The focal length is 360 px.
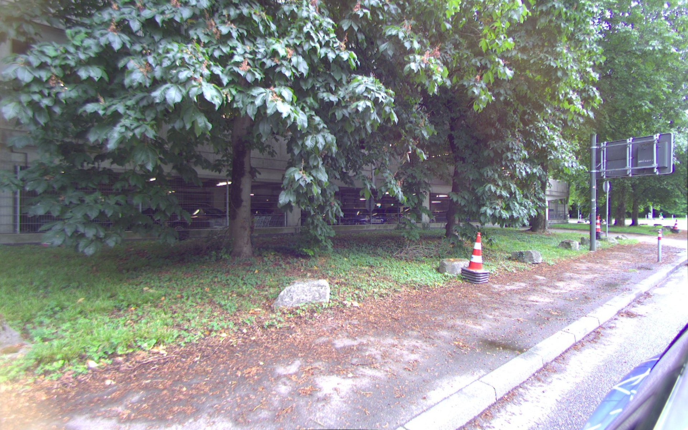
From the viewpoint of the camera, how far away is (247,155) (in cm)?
706

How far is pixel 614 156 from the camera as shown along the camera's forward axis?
43.2 feet

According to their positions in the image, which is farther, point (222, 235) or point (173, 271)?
point (222, 235)

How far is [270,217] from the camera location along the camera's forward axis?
12565 mm

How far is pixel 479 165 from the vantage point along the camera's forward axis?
9402 mm

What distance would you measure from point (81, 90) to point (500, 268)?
8.27m

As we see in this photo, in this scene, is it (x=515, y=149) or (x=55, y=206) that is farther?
(x=515, y=149)

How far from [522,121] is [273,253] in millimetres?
6973

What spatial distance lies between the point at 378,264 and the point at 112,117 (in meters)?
5.66

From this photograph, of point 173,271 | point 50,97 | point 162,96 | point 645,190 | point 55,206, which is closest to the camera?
point 162,96

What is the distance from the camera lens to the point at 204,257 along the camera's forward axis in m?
6.63

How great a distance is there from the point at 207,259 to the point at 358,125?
3.97 meters

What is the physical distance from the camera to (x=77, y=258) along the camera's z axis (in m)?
6.33

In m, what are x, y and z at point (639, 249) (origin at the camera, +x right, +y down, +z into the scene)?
(11.28, 1.40, 13.36)

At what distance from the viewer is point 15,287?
14.8 feet

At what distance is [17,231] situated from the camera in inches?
328

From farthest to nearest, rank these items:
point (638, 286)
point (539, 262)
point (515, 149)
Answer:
point (539, 262)
point (515, 149)
point (638, 286)

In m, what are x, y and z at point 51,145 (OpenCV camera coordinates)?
(-3.23, -0.71, 3.99)

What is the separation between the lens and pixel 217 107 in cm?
286

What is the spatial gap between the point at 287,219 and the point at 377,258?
5.45 m

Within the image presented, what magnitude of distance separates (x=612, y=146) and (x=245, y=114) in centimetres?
1488

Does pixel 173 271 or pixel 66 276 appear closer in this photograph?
pixel 66 276

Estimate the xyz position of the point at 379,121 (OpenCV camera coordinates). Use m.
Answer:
(0.41, -0.88, 3.66)
